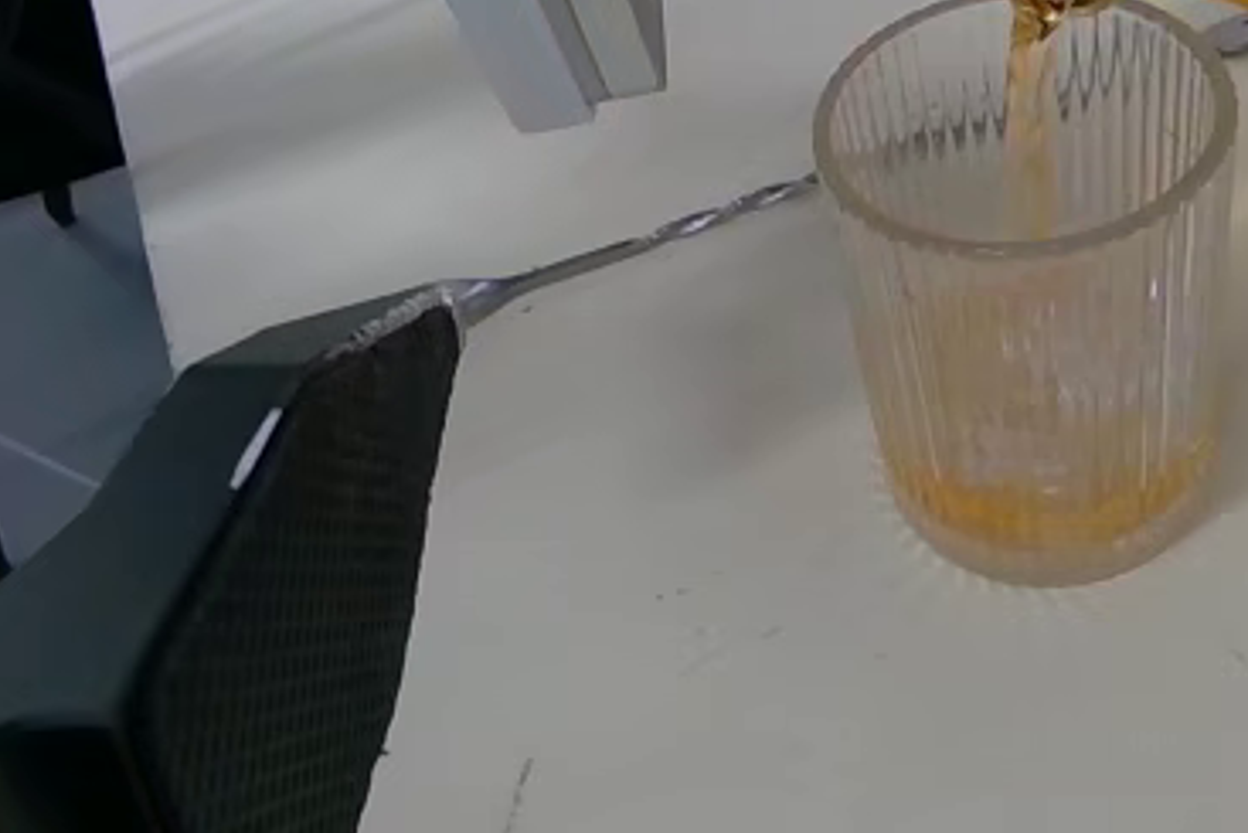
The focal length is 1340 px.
To pick up the ribbed tumbler, how wide is it across (centimetres)? Number only.

6.3

Give the true size of the ribbed tumbler along its longest axis. In centimetres, please. Number only.

10.5

Depth estimate for the ribbed tumbler, please. In centimetres, please. Number only.

19.8

